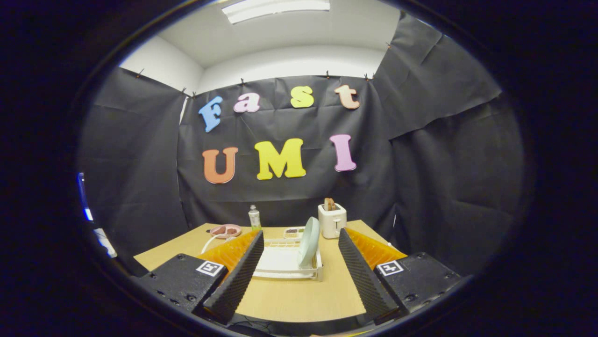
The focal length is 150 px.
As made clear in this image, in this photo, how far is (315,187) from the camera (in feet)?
3.464

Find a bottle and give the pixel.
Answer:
[254, 217]

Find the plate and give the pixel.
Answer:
(309,242)

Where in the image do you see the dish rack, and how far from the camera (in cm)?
[285, 264], 44.7 cm

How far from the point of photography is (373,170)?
1.092 m

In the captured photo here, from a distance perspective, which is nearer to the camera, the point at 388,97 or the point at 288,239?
the point at 288,239

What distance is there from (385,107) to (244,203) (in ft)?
4.724

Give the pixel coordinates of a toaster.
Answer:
(332, 219)

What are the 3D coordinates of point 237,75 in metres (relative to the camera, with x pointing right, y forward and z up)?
(-0.698, 1.133, 1.178)

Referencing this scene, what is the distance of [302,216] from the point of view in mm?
1040

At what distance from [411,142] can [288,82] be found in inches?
44.65

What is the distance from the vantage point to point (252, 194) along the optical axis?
1022mm

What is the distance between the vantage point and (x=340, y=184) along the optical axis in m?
1.082

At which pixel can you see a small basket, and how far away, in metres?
(293,231), 0.807 metres

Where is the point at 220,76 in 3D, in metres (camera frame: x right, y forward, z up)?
(-0.934, 1.142, 1.251)

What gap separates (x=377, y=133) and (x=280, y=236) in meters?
1.116

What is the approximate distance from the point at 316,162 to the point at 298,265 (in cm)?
79.8

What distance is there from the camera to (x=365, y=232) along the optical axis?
691mm

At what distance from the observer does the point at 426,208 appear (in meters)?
0.653

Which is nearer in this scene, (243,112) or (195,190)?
(195,190)

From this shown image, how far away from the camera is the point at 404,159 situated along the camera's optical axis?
909mm
